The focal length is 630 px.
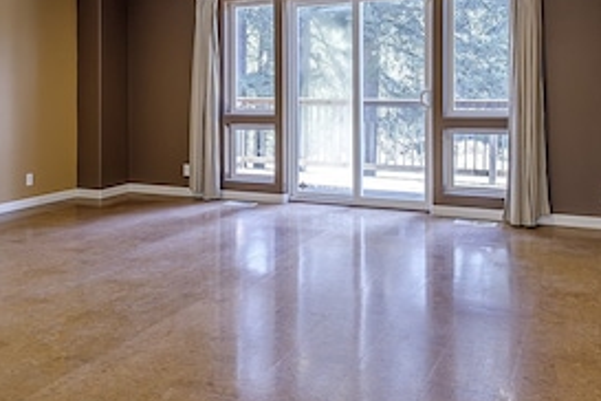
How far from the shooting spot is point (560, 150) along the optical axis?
17.7 feet

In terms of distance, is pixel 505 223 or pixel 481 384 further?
pixel 505 223

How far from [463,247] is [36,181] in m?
4.43

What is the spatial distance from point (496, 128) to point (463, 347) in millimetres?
3073

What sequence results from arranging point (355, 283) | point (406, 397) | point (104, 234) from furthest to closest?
point (104, 234)
point (355, 283)
point (406, 397)

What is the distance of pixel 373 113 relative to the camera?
246 inches

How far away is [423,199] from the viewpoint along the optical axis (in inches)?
243

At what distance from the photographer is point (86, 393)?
8.50 ft

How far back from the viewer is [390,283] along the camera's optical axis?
158 inches

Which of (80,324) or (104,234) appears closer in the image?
(80,324)

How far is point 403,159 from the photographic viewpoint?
6231mm

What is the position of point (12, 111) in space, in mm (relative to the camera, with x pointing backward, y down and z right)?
(-6202, -919, -2948)

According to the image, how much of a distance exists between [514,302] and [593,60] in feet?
8.58

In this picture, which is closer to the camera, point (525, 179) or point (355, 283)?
point (355, 283)

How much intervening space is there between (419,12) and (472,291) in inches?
122

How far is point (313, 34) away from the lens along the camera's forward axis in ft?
21.1

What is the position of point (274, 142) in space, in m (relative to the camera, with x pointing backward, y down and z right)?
(-6.74, -0.65, -0.29)

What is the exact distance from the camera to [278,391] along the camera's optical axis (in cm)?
264

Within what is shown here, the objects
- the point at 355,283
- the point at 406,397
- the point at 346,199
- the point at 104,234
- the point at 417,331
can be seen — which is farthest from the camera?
the point at 346,199

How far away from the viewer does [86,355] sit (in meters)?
2.94

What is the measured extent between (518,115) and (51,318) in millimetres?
3998

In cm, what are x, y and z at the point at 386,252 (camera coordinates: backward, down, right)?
(-474, 35, 62)

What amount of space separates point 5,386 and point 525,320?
2.47m
